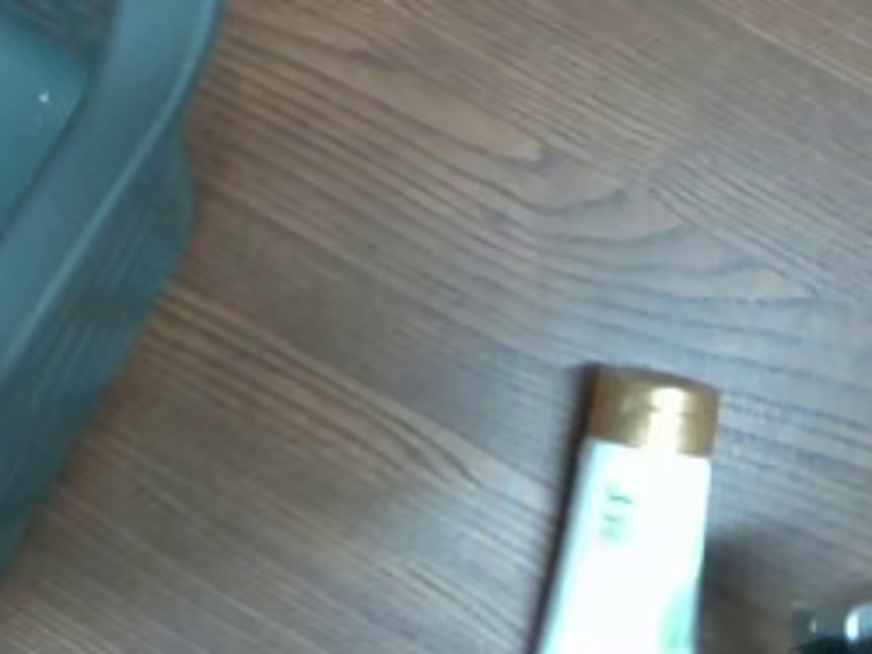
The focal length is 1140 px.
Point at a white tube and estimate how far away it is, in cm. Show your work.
Location: (614, 652)
Endpoints: (554, 595), (694, 626)
Size in pixels = √((694 - 554)² + (626 - 595)²) = 143 px
True size ≈ 5.4 cm
Distance = focal length × true size / size in pixels = 1140 × 5.4 / 143 = 43.0 cm
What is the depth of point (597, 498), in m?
0.44
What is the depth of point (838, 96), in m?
0.49
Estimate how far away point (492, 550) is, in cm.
45.0
